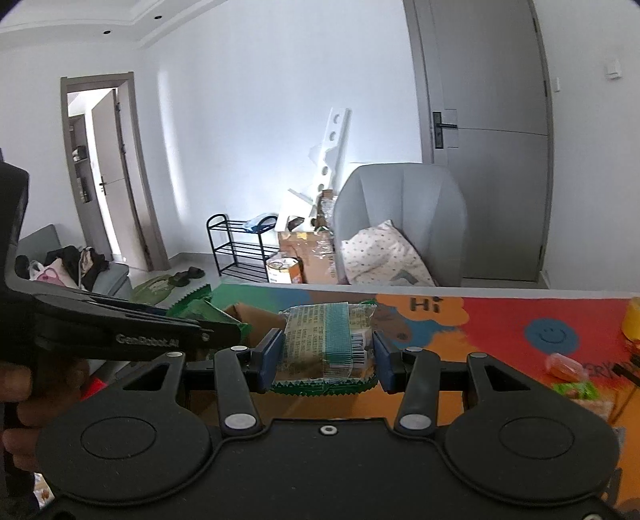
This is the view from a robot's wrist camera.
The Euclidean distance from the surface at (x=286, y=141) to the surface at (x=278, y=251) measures 0.79 metres.
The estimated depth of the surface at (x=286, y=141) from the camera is 1.99 metres.
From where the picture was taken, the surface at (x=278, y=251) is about 2.11 metres away.
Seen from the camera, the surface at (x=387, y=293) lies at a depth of 0.53 metres.
